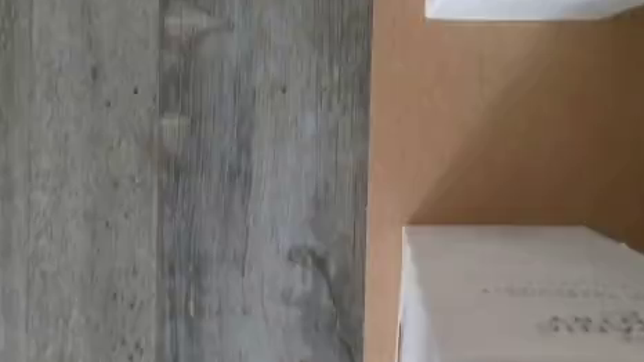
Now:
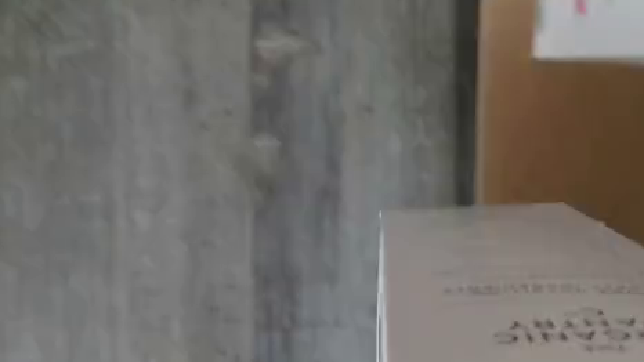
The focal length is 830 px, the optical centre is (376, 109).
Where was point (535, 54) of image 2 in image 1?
[427, 12]
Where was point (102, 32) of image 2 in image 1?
[8, 7]
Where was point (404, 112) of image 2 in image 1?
[317, 92]
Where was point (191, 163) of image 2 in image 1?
[95, 142]
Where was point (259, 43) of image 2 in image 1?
[168, 20]
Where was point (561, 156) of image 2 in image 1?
[456, 118]
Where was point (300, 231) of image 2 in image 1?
[208, 214]
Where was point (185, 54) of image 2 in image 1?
[92, 30]
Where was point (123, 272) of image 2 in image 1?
[22, 255]
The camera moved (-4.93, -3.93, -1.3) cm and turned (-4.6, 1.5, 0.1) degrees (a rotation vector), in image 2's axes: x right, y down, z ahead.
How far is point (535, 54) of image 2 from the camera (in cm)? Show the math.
In image 1: (427, 12)
Lens distortion: small
Corrected for the turn = (427, 12) rotated by (4.6, -1.5, -0.1) degrees = (405, -56)
Parallax in x = 405 − 535 = -130 px
Pixels from centre = 405 − 376 = 29 px
Depth = (focal length × move right − pixels from centre × move ahead) / parallax = (830 × (-4.93) − 29 × (-1.3)) / (-130) = (-4091.9 − (-37.7)) / (-130) = -4054.2 / (-130) = 31.2 cm
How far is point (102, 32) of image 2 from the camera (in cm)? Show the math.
In image 1: (8, 7)
Lens distortion: small
Corrected for the turn = (8, 7) rotated by (4.6, -1.5, -0.1) degrees = (-24, -62)
Parallax in x = -24 − 102 = -126 px
Pixels from centre = -24 − 376 = -400 px
Depth = (focal length × move right − pixels from centre × move ahead) / parallax = (830 × (-4.93) − (-400) × (-1.3)) / (-126) = (-4091.9 − 520) / (-126) = -4611.9 / (-126) = 36.6 cm
